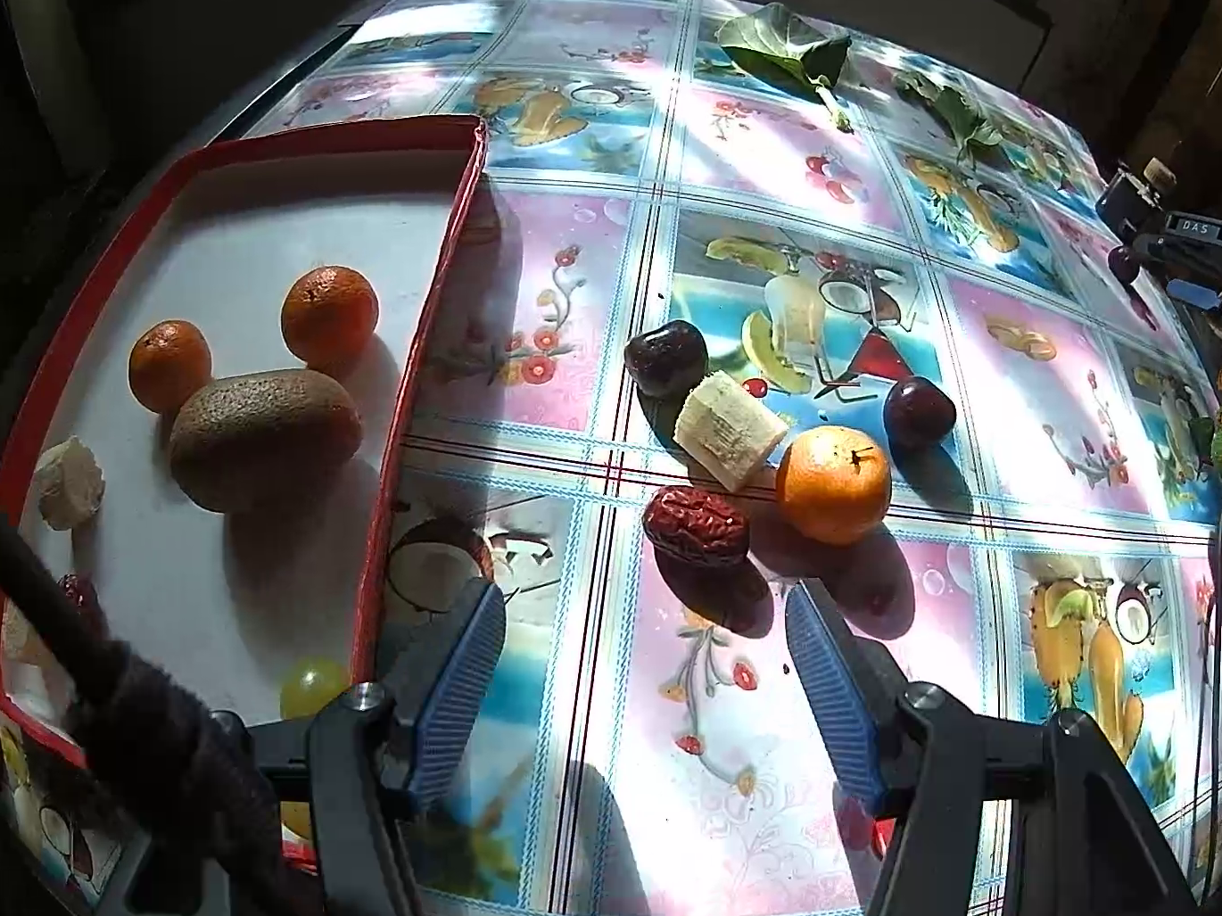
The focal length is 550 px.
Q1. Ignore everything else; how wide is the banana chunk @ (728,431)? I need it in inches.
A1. ~1.1 in.

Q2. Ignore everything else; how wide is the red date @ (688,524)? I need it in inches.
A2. ~0.8 in.

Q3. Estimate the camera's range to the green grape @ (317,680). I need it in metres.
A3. ~0.111 m.

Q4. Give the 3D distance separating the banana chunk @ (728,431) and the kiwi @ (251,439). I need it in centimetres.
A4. ~13.4 cm.

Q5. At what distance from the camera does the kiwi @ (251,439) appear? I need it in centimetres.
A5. ~11.9 cm.

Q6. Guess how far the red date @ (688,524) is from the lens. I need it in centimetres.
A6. ~14.7 cm.

